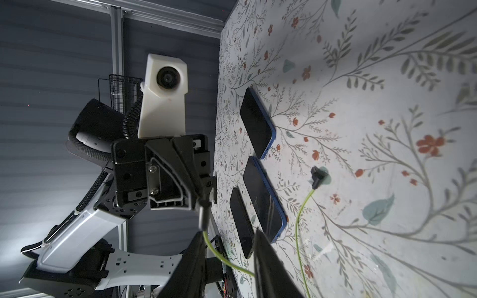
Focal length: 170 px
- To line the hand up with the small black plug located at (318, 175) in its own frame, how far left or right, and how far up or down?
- You'd move 9.7 cm right and 2.3 cm down.
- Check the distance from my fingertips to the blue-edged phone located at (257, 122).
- 25.7 cm in a straight line.
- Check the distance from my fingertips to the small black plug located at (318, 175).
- 13.6 cm in a straight line.
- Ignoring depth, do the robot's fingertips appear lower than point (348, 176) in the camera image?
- Yes.
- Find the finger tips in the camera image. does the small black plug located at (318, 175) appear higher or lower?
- The small black plug located at (318, 175) is higher in the camera image.
